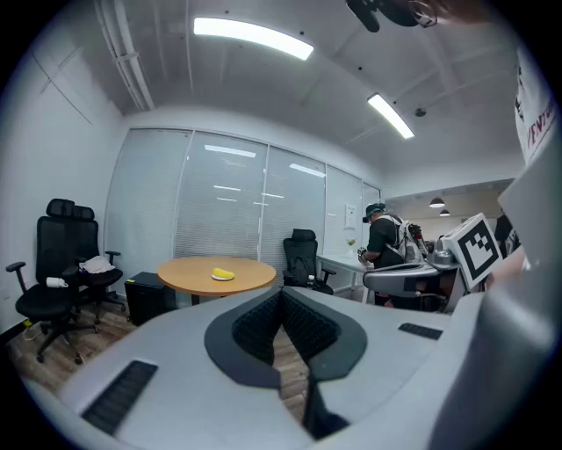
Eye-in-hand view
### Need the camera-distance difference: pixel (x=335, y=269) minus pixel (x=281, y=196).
32 cm

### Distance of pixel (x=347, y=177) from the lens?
248 cm

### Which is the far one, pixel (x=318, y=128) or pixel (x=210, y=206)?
Pixel (x=318, y=128)

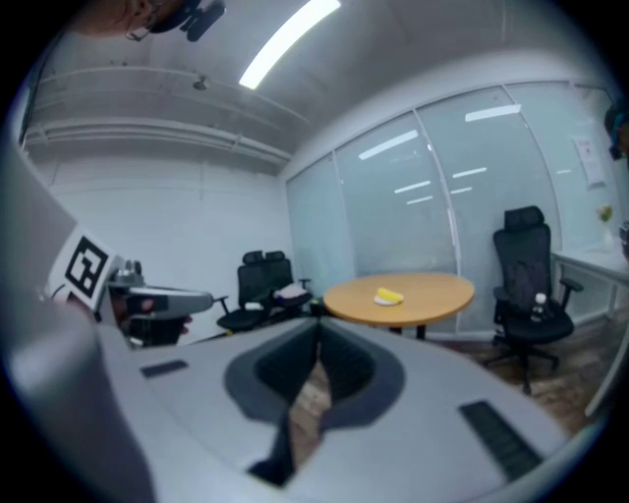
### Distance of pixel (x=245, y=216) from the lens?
216 cm

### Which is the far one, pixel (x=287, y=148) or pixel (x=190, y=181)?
Pixel (x=287, y=148)

